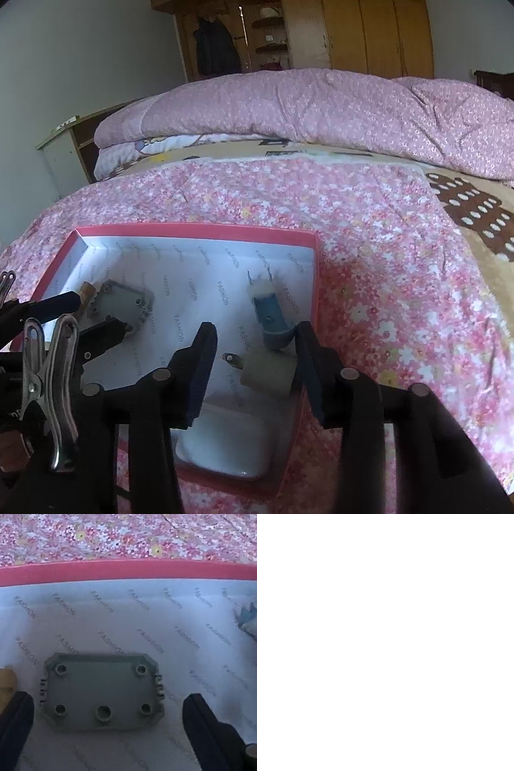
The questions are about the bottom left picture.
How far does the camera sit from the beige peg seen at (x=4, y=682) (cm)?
13.6 cm
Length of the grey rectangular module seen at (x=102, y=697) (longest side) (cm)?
6.9 cm
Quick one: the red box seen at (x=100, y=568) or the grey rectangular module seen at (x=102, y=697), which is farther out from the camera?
the red box
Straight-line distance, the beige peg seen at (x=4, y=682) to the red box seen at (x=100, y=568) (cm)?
9.3 cm
